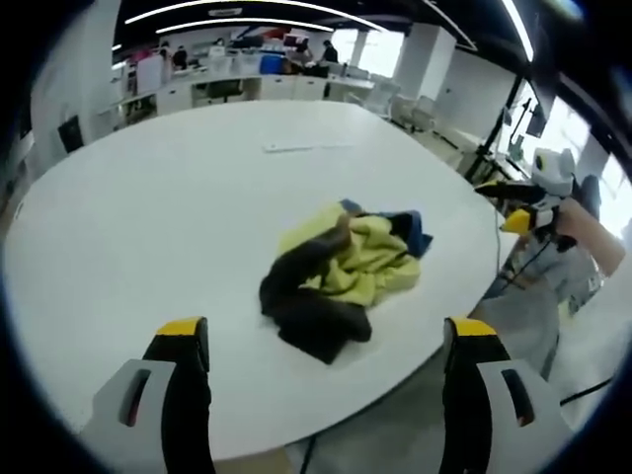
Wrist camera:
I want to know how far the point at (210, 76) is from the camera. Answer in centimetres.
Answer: That's 149.1 cm.
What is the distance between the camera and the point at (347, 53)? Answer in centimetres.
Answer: The depth is 488.2 cm.
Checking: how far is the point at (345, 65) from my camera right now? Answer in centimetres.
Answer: 277.6 cm from the camera.
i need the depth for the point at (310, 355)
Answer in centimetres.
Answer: Around 22.2 cm.
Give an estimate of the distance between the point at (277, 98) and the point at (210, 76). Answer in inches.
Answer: Straight line: 32.9 in.
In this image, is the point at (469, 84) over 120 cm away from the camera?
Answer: Yep.
